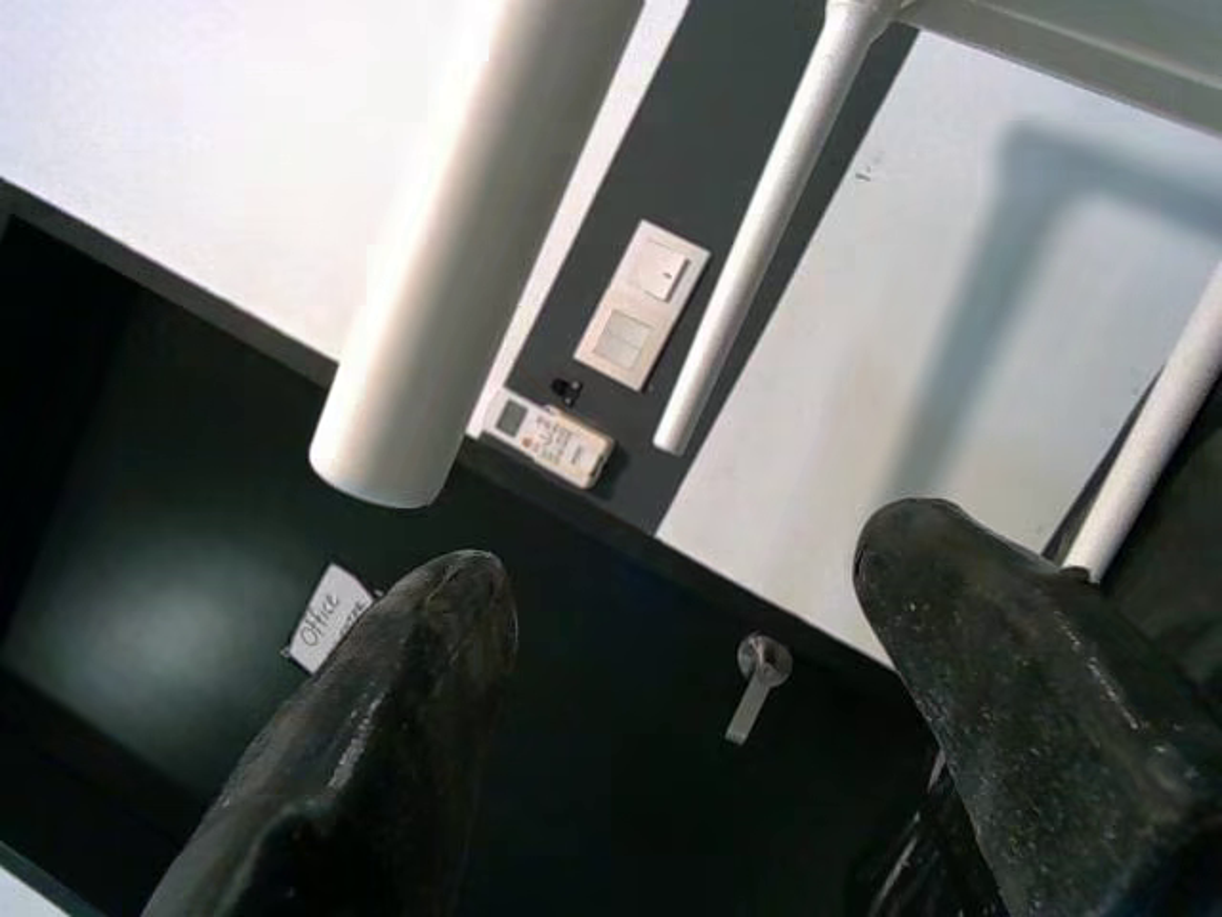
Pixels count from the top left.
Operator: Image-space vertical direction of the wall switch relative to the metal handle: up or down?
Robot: up
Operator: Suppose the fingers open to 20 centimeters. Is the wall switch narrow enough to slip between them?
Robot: yes
